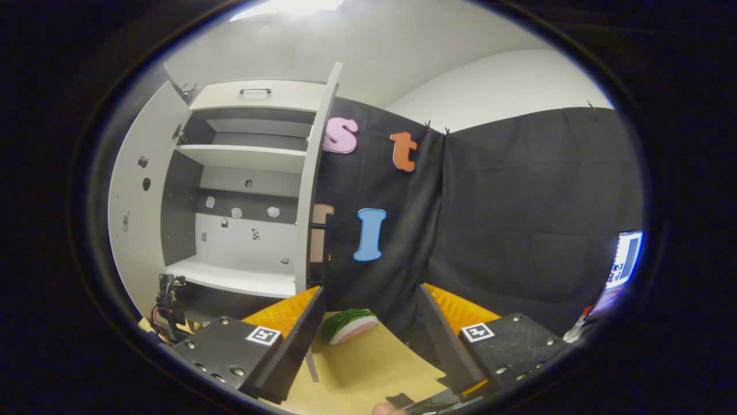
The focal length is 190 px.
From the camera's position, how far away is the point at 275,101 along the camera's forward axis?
1.335 feet

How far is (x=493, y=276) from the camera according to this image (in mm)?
692

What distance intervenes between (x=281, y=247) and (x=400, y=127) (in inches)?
38.33

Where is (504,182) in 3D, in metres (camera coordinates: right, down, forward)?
(0.677, -0.166, 0.730)

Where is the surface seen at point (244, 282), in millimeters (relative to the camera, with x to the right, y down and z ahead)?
(-420, 273, 479)

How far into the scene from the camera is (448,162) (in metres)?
1.057

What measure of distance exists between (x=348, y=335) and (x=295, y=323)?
851 mm

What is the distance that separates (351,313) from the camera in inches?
29.42

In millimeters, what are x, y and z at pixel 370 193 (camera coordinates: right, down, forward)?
(10, -106, 926)

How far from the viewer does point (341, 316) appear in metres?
0.738

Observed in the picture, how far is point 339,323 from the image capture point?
697 mm

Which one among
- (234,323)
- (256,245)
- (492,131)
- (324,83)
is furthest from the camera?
(492,131)

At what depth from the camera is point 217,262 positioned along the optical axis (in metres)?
0.551

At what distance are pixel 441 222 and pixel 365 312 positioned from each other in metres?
0.716

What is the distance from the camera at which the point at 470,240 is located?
85.3 centimetres

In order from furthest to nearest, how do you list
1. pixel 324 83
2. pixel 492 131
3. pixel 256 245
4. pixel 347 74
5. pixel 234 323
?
pixel 347 74, pixel 492 131, pixel 256 245, pixel 324 83, pixel 234 323

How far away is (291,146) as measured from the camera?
2.171 feet

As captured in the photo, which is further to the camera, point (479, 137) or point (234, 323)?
point (479, 137)

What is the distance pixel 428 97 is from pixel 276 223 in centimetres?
185.1

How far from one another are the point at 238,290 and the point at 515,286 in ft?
3.594

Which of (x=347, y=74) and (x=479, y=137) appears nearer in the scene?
(x=479, y=137)

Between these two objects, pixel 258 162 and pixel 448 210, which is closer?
pixel 258 162

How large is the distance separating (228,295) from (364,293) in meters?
0.719
